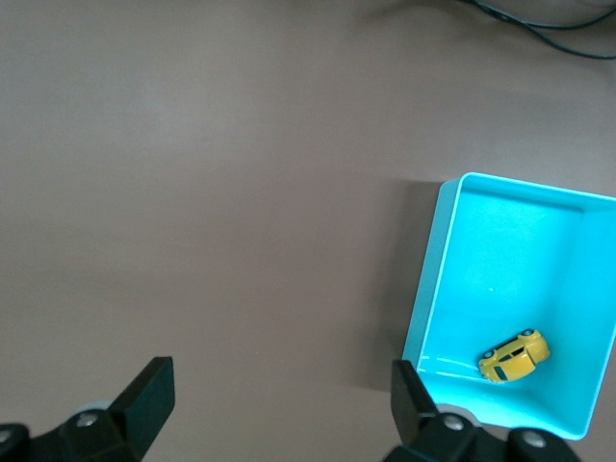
Question: Operator question: is the bin at (433, 279) to the gripper's left in this view? (Y/N)
Answer: N

Question: Compute the distance along the gripper's forward axis from the finger tips to the bin at (433, 279). Answer in centimeters.
Answer: 31.8 cm

